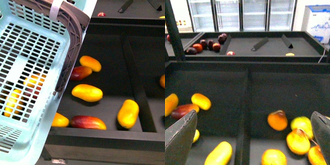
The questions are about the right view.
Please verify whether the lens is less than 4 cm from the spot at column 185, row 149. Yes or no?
no
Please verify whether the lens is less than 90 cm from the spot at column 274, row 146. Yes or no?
yes
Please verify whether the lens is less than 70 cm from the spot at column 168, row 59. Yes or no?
no
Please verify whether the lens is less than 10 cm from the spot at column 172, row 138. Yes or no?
yes
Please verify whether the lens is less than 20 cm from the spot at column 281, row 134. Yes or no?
no
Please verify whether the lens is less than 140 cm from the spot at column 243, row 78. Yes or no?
yes
